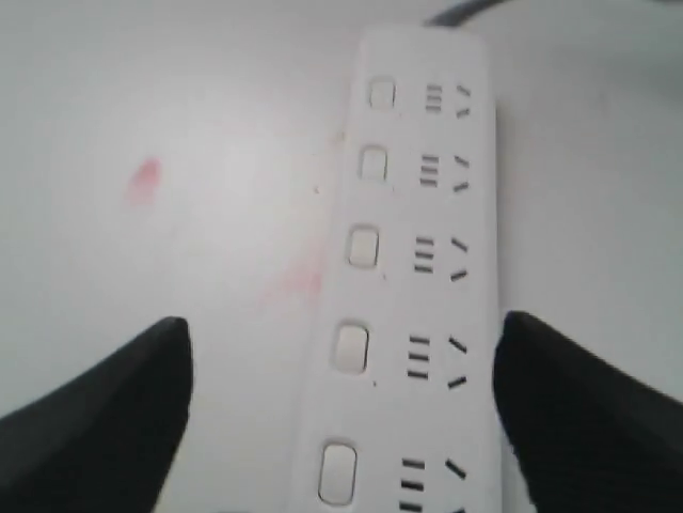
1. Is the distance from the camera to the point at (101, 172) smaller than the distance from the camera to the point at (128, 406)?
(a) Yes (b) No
(b) No
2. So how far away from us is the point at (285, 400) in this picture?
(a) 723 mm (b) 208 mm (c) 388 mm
(b) 208 mm
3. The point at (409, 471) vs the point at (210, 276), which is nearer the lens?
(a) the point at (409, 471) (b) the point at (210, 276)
(a) the point at (409, 471)
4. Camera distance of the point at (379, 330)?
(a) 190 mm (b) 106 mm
(a) 190 mm
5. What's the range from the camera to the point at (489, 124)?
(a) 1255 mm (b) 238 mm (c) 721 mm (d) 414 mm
(b) 238 mm
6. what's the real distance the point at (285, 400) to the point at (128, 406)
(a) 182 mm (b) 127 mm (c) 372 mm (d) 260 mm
(b) 127 mm
